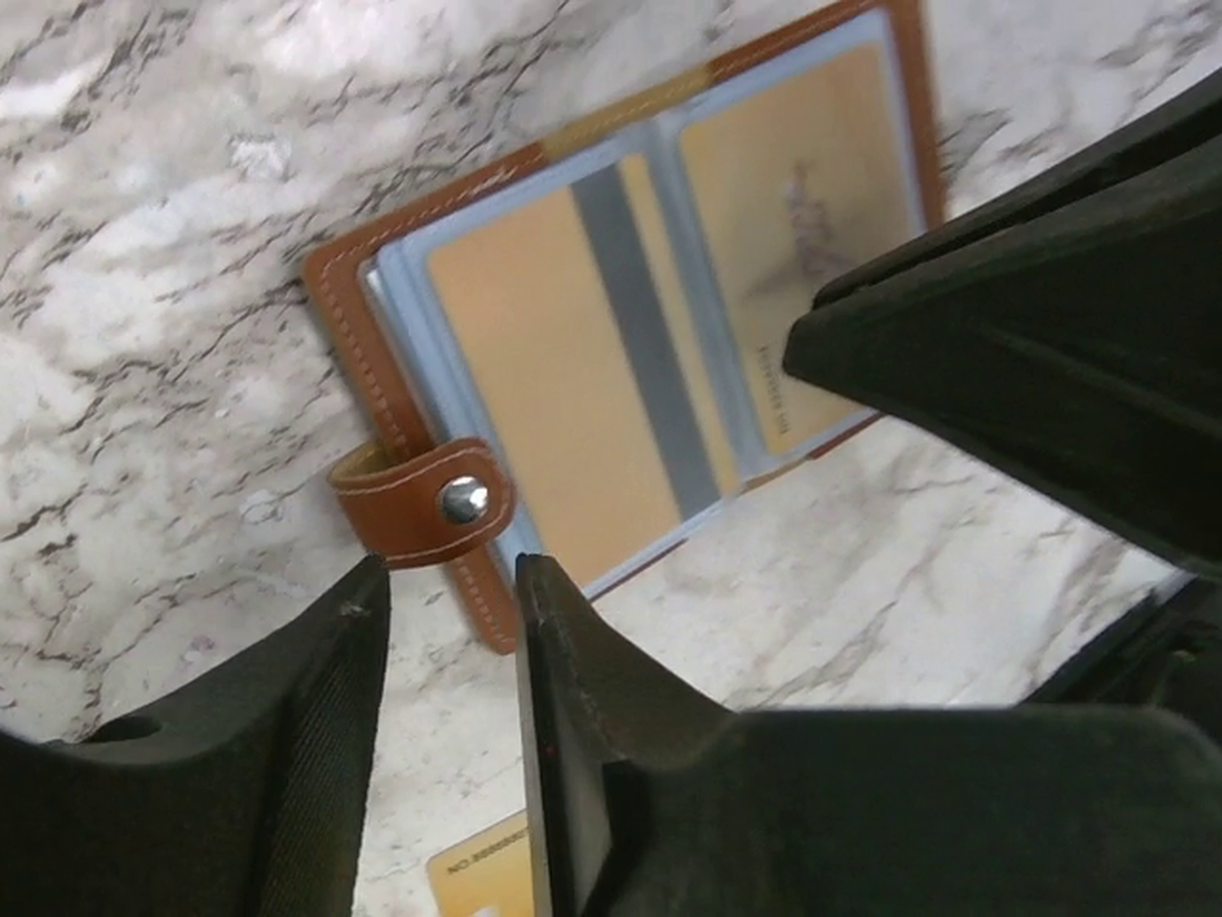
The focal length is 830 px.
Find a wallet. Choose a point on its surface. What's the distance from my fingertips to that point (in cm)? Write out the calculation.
Where the fingertips would meet: at (452, 572), depth ≈ 14.9 cm
Wallet: at (566, 304), depth ≈ 17.7 cm
Forward = object depth − fingertip depth = 17.7 − 14.9 = 2.8 cm
Right of the fingertips ≈ 2.3 cm
Down from the fingertips ≈ -5.4 cm
Distance = √(forward² + right² + down²) = √(2.8² + 2.3² + (-5.4)²) = 6.5 cm
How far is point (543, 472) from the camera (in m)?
0.184
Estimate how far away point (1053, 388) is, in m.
0.137
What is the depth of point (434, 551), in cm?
16.8
